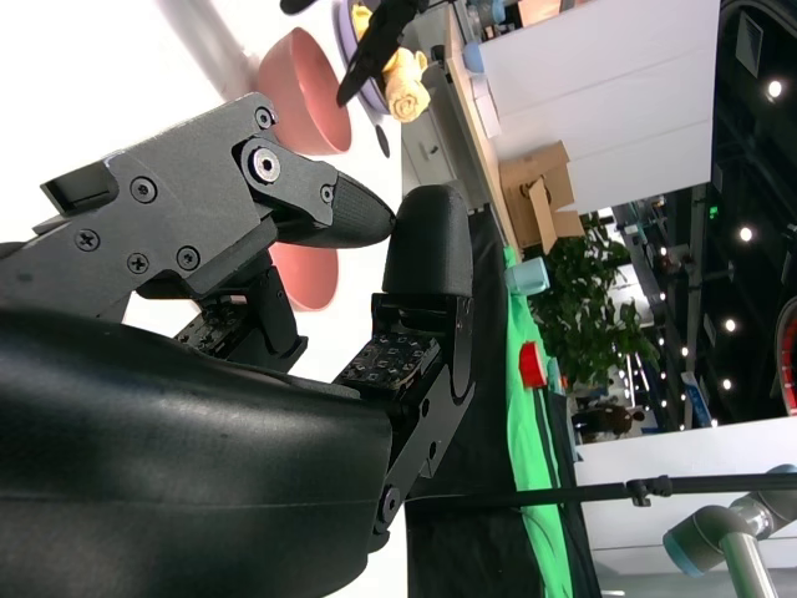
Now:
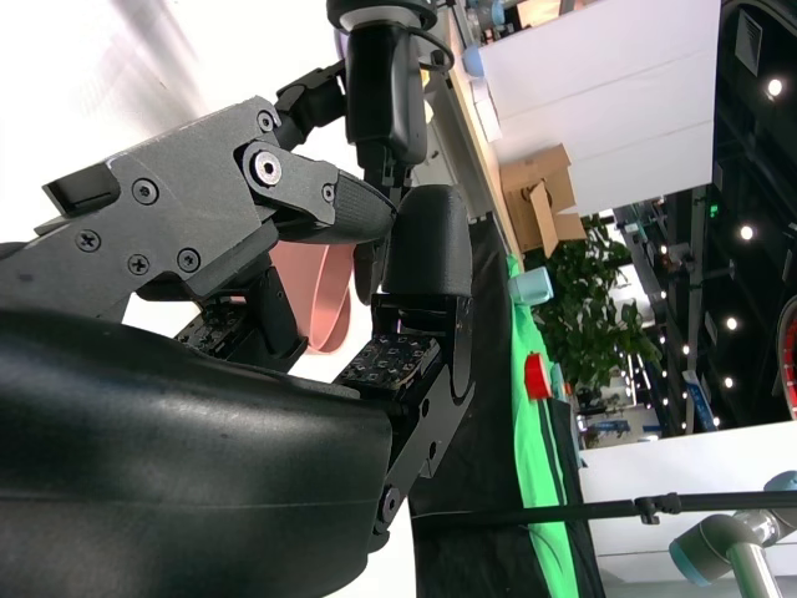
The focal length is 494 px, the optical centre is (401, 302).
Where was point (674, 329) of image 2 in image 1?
[673, 331]
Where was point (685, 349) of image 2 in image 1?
[684, 350]
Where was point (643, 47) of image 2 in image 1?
[642, 45]
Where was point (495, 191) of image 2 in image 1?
[493, 186]
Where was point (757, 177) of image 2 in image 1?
[757, 179]
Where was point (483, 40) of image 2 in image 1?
[484, 37]
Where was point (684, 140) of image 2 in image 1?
[682, 138]
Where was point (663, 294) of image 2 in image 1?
[662, 296]
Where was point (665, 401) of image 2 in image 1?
[664, 403]
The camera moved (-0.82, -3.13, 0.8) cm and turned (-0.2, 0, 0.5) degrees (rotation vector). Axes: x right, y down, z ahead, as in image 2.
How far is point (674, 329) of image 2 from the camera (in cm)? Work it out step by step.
Same point in image 1: (673, 331)
Lens distortion: small
Without the rotation = (673, 331) rotated by (0.2, 0, -0.5) degrees = (673, 327)
Shift in y = 327 - 329 = -2 px, too small to triangulate
Depth by eye: about 472.0 cm
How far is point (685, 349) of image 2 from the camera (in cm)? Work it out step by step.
Same point in image 1: (684, 350)
Lens distortion: small
Without the rotation = (684, 350) rotated by (0.2, 0, -0.5) degrees = (684, 346)
Shift in y = 346 - 349 = -3 px, too small to triangulate
Depth by eye: about 478.0 cm
